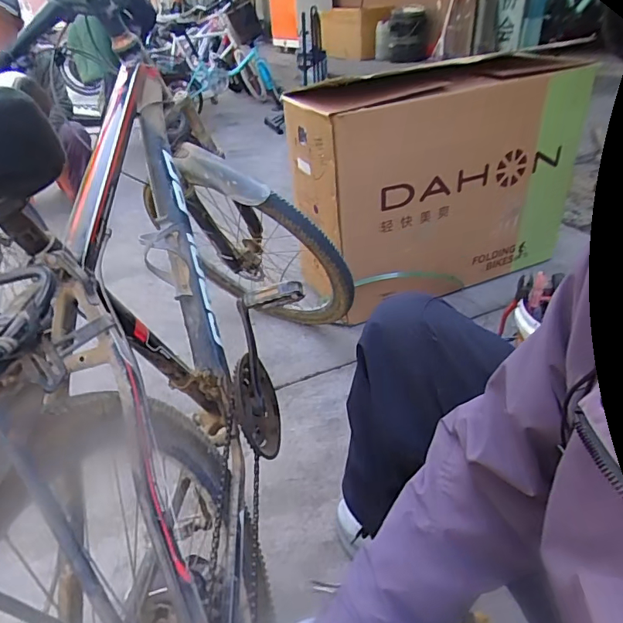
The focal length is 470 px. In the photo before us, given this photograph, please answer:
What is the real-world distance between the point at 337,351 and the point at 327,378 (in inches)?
4.98

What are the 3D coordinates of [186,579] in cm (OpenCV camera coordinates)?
(-12.3, 26.4, 46.8)

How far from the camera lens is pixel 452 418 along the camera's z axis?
0.510 m

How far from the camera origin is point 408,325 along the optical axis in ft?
1.876

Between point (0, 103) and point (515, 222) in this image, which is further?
point (515, 222)

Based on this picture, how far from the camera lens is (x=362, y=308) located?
1528mm

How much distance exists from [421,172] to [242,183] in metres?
0.565

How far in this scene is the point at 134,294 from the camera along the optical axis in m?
1.737

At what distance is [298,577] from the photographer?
838 mm

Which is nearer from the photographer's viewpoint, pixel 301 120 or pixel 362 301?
pixel 301 120

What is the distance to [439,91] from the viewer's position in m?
1.205

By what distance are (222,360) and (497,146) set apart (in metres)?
1.033

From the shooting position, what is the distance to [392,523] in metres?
0.492

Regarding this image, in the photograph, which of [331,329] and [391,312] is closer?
[391,312]

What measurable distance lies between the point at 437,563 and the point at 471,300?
1266 millimetres

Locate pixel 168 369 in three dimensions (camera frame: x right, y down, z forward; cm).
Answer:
(-20.5, 8.2, 67.7)

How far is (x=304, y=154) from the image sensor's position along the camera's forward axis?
1391 millimetres

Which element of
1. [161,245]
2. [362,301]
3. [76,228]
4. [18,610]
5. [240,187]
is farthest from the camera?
[362,301]

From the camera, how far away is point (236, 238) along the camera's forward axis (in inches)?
54.12

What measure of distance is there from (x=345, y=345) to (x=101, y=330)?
1.043 meters

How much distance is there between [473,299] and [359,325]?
410 mm

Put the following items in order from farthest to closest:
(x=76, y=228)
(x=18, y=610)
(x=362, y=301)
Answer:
(x=362, y=301)
(x=76, y=228)
(x=18, y=610)

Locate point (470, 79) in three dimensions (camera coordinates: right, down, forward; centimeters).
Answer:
(40.8, -59.7, 121.9)
